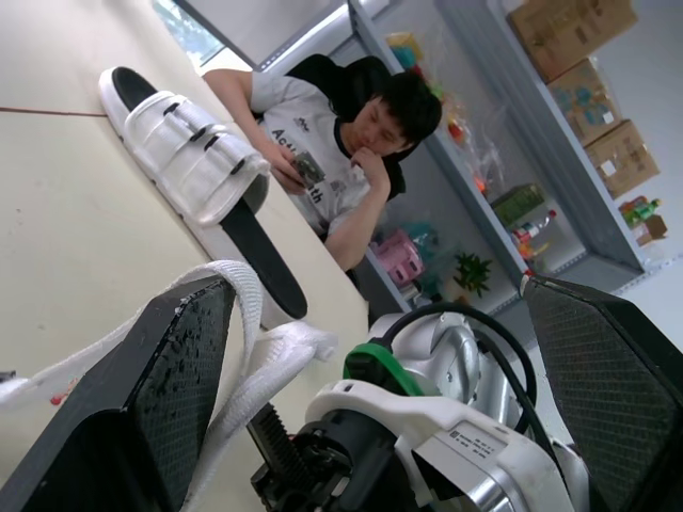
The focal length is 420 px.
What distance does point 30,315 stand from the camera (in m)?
0.176

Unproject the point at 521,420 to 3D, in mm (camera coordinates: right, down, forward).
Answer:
(93, 87, 216)

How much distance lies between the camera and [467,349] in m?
0.220

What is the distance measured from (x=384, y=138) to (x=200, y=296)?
1020 mm

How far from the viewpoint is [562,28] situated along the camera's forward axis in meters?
1.275

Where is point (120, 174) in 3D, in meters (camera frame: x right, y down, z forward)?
(-0.161, -0.058, 0.301)

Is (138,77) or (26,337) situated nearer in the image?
(26,337)

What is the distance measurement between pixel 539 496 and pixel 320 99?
3.593 ft

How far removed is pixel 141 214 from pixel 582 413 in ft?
0.961

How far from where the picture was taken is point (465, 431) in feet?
0.458

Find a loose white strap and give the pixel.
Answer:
(254, 313)

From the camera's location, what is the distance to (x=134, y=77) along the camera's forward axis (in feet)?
1.167

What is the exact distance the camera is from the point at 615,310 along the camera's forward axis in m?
0.073

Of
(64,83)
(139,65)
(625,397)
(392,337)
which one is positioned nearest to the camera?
(625,397)

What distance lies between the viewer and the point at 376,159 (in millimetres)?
1071

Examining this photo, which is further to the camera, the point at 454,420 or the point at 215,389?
the point at 454,420

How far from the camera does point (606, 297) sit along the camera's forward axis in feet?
0.254

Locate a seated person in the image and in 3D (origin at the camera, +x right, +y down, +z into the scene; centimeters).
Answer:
[326, 128], at (-4.3, -32.4, 107.8)

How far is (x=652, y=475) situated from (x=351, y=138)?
1063 mm
